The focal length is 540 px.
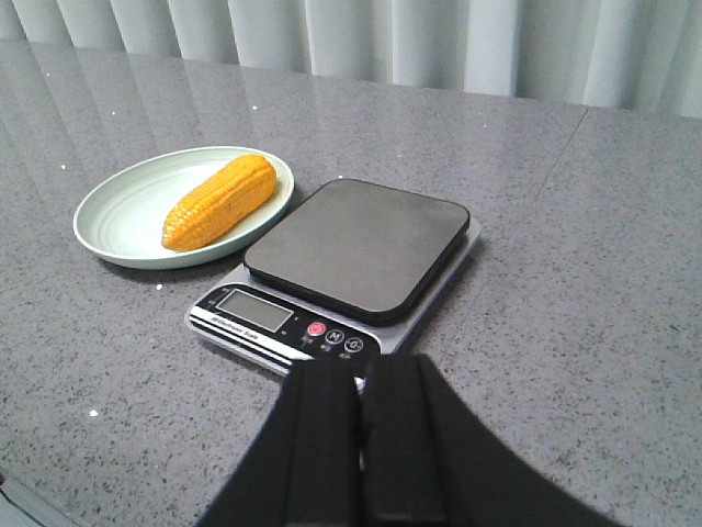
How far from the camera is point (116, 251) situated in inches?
18.54

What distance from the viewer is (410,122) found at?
66.4cm

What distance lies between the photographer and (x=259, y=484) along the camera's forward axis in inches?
2.82

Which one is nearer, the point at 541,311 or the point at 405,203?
the point at 541,311

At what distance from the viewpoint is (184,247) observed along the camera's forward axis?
454 millimetres

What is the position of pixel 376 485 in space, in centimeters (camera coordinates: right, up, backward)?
(0.4, -3.2, -7.4)

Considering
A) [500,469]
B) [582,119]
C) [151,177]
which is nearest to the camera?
[500,469]

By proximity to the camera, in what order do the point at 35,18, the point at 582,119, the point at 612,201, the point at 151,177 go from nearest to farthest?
1. the point at 612,201
2. the point at 151,177
3. the point at 582,119
4. the point at 35,18

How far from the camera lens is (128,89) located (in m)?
0.856

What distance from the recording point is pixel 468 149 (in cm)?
59.2

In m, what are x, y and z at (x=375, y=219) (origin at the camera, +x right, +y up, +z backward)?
(0.022, 0.025, -0.426)

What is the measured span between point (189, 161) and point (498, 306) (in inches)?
14.38

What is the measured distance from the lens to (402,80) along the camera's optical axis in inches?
30.32

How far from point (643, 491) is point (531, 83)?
21.46 inches

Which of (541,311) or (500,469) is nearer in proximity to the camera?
(500,469)

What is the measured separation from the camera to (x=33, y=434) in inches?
13.09

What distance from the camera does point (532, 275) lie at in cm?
41.2

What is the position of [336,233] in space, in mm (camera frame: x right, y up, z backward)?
(-9, 13, -415)

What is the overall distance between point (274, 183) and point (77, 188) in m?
0.236

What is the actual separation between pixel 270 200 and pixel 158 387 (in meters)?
0.223

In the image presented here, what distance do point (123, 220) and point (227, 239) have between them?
0.483 ft

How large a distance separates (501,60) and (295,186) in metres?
0.327
